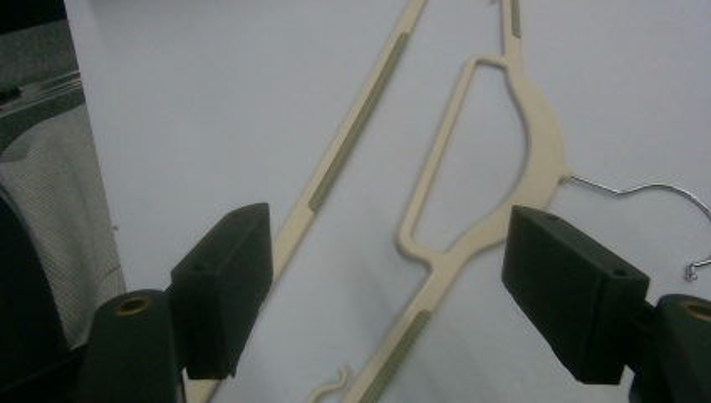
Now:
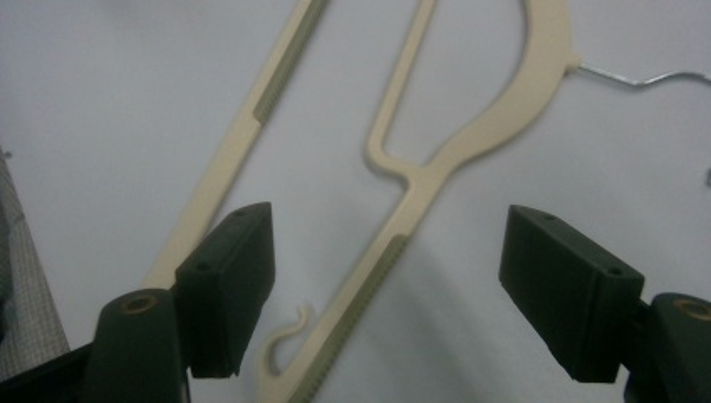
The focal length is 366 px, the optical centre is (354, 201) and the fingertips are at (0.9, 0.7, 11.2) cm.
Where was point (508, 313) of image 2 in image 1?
[517, 383]
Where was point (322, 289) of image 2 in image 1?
[359, 353]
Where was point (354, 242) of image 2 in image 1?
[386, 315]
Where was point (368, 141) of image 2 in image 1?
[399, 231]
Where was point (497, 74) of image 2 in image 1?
[504, 180]
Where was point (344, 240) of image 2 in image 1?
[378, 313]
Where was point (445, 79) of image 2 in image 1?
[462, 182]
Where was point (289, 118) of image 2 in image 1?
[336, 209]
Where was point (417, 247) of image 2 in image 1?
[439, 321]
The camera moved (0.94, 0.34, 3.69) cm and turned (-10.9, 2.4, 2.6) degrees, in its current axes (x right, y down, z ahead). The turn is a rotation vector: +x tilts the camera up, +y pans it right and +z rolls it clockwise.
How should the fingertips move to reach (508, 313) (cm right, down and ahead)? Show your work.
In image 1: (517, 383)
Lens distortion: small, but the point shifts too little to triangulate reliably
Depth by eye ~ 13.2 cm
Right of the camera = (x - centre x) * depth / focal length = (508 - 354) * 13.2 / 366 = 5.6 cm
Down from the camera = (y - centre y) * depth / focal length = (313 - 201) * 13.2 / 366 = 4.0 cm
From the fingertips = (right, down, depth) - fingertips = (5.6, 4.0, 13.2) - (0.9, 0.7, 11.2) = (4.7, 3.3, 2.0) cm
Between the fingers? no
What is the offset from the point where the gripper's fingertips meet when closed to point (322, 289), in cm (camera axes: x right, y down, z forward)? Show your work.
In image 1: (359, 353)
Lens distortion: small
Without the rotation = (359, 353) rotated by (10.9, -2.4, -2.6) degrees = (349, 276)
Parallax in x = 349 - 322 = 27 px
Pixels from centre = 349 - 354 = -5 px
Depth = (focal length * move right - pixels from centre * move ahead) / parallax = (366 * 0.94 - (-5) * 3.69) / 27 = (344.04 - (-18.45)) / 27 = 362.49 / 27 = 13.4 cm
Right of the camera = (x - centre x) * depth / focal length = (322 - 354) * 13.4 / 366 = -1.2 cm
Down from the camera = (y - centre y) * depth / focal length = (289 - 201) * 13.4 / 366 = 3.2 cm
From the fingertips = (right, down, depth) - fingertips = (-1.2, 3.2, 13.4) - (0.9, 0.7, 11.2) = (-2.1, 2.5, 2.2) cm
Between the fingers? no
